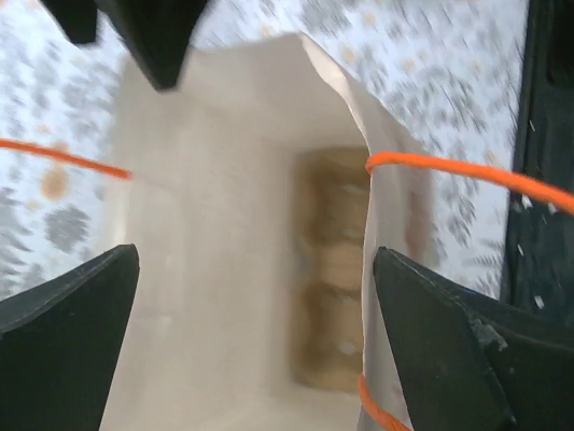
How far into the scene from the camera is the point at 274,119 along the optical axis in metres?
0.307

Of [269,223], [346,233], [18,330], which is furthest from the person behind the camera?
[346,233]

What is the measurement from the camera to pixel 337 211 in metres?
0.401

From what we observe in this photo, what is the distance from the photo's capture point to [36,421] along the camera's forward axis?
0.082 metres

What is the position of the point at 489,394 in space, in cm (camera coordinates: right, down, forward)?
(3.7, 3.3, 7.9)

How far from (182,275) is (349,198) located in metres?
0.194

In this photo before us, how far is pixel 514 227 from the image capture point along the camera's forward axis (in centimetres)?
43.6

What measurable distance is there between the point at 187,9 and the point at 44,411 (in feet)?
0.493

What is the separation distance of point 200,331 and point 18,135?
43.2 centimetres

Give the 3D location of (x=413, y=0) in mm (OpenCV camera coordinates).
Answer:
(139, -236, 465)

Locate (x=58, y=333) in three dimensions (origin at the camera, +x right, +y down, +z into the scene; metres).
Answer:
(-0.050, 0.026, 0.090)

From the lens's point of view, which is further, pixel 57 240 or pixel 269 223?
pixel 57 240

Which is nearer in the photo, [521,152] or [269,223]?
[269,223]

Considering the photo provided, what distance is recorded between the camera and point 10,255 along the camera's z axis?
517mm

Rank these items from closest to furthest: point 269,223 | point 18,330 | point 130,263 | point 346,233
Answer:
1. point 18,330
2. point 130,263
3. point 269,223
4. point 346,233

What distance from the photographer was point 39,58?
53.3cm

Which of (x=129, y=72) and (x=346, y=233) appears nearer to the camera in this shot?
(x=129, y=72)

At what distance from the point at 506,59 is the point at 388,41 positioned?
0.401ft

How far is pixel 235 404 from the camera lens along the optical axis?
299 millimetres

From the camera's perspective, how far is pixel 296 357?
379 mm

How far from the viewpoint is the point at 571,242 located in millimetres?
426

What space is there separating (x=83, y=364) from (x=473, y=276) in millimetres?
409

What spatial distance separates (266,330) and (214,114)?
17.9 cm
